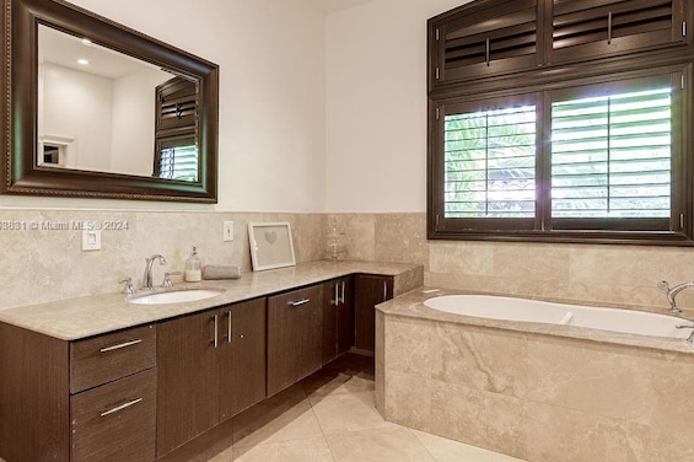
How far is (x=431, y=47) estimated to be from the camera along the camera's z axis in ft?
10.3

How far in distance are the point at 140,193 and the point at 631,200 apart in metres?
2.82

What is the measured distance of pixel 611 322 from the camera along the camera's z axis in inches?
95.4

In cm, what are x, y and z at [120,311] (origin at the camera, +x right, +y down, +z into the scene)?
(-90, 32, 169)

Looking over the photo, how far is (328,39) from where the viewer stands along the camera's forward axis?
369 cm

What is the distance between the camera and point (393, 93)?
338 centimetres

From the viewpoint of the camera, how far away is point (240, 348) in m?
2.02

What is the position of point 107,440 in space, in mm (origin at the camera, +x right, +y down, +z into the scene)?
(-834, 730, 1488)

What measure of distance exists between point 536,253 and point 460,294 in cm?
59

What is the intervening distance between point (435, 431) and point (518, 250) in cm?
134

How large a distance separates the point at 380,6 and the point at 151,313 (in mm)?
3006

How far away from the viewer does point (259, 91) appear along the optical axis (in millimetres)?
3000

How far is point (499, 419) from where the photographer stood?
2111 millimetres

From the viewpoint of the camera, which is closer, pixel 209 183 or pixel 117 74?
pixel 117 74

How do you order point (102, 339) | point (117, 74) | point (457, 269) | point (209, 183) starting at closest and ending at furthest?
point (102, 339)
point (117, 74)
point (209, 183)
point (457, 269)

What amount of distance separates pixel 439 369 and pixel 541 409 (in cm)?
53

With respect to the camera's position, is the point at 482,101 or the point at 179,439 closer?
the point at 179,439

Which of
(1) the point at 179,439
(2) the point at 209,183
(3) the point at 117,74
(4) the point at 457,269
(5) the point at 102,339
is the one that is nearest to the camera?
(5) the point at 102,339

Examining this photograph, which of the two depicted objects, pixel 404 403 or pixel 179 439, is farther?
pixel 404 403

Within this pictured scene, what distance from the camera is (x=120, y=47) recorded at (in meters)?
2.11

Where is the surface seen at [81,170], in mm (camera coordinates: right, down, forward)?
(-1224, -282, 1959)

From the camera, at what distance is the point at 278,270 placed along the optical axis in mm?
2938

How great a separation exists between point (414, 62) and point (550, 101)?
1110mm
